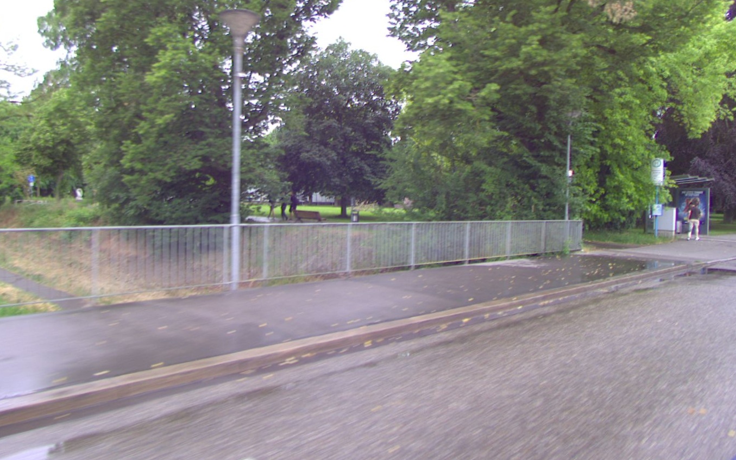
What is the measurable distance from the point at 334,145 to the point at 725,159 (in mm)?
23423

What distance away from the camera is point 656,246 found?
21.0 meters

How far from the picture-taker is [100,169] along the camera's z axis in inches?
1031

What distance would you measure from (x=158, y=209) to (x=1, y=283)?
9284mm

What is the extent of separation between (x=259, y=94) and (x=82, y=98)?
7806 mm

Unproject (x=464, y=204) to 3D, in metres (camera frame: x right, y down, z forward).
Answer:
(3.23, -0.85, 18.88)

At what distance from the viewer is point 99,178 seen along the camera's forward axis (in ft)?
90.0

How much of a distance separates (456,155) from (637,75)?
8472 millimetres

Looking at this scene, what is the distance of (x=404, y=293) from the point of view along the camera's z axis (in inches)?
339

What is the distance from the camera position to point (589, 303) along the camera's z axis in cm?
914

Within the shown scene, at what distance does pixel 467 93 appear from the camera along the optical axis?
15.1 metres

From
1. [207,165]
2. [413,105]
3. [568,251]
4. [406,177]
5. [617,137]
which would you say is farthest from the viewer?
[207,165]

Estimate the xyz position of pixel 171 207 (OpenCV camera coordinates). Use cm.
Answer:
(-1042, -116, 2760)

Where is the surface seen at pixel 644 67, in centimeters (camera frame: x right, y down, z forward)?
(1025, -592, 2142)

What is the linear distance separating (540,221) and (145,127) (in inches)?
623

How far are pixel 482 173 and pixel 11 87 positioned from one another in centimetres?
4464

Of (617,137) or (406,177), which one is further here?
(617,137)

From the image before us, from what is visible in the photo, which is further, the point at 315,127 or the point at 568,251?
the point at 315,127

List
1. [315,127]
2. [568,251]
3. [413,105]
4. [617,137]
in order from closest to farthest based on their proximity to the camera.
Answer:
[413,105]
[568,251]
[617,137]
[315,127]

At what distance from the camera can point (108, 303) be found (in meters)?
24.2

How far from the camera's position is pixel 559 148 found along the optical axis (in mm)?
18659

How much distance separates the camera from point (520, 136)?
701 inches

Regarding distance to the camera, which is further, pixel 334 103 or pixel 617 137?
pixel 334 103
